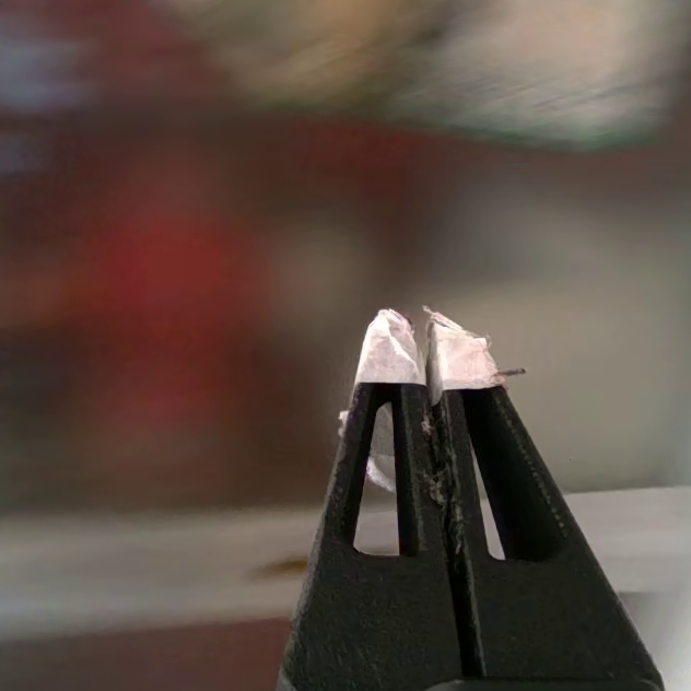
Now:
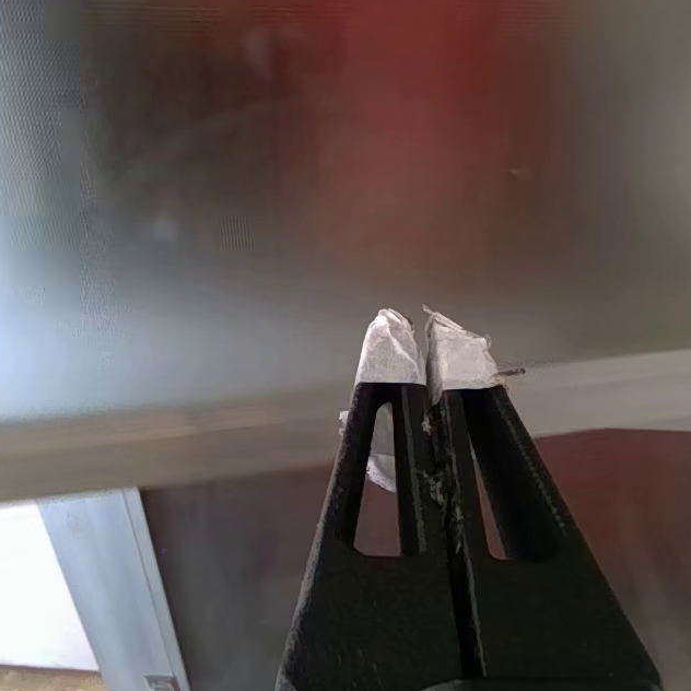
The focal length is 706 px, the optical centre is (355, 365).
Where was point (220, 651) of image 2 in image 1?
out of view
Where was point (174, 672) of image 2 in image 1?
out of view
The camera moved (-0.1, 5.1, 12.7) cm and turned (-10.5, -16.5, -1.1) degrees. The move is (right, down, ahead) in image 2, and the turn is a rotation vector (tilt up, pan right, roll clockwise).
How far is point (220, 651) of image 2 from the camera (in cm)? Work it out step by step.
Same point in image 1: out of view, so can't triangulate
Depth ≈ 53.5 cm
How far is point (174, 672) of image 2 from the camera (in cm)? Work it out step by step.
Same point in image 1: out of view, so can't triangulate
Depth ≈ 55.9 cm
